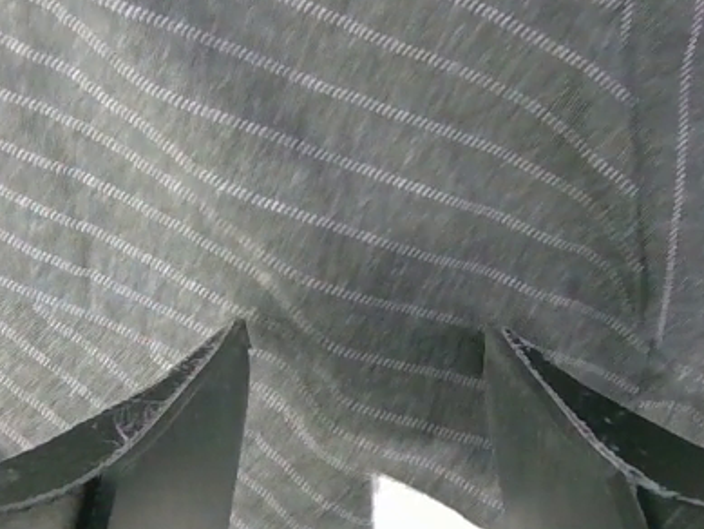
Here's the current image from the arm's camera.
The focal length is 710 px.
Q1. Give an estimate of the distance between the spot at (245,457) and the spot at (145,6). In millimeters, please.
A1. Around 119 mm

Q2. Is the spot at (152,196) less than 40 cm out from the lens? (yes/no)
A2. Yes

